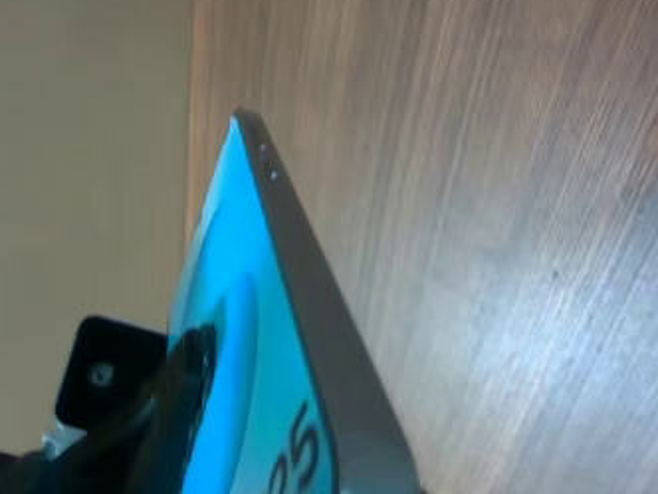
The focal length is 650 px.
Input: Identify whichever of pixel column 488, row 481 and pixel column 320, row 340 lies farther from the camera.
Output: Pixel column 488, row 481
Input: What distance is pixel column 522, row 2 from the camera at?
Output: 38.7 cm
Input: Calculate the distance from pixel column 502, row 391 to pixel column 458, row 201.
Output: 14.0 cm
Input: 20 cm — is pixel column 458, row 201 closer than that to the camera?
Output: No
